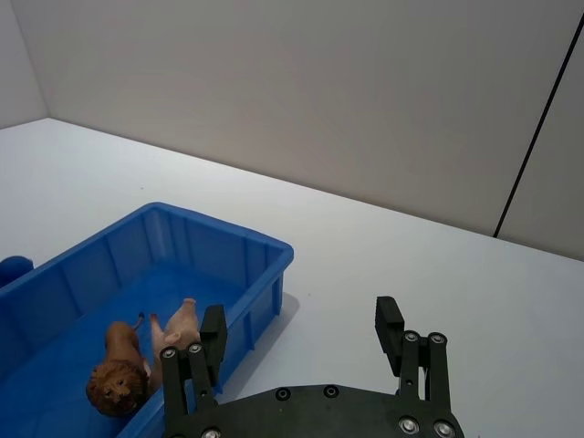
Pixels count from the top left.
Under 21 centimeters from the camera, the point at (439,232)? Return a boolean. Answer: False
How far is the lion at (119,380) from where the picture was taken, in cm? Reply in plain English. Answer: The camera sees the lion at (119,380) at a depth of 22.1 centimeters.
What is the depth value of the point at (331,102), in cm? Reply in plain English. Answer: Seen from the camera, the point at (331,102) lies at a depth of 49.7 centimeters.
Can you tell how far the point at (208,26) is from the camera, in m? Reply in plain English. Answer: The camera is separated from the point at (208,26) by 0.525 meters.
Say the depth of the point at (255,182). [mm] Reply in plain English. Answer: The range from the camera to the point at (255,182) is 583 millimeters.
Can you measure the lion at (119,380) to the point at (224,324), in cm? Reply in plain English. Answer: The lion at (119,380) and the point at (224,324) sit about 11.0 centimeters from each other.
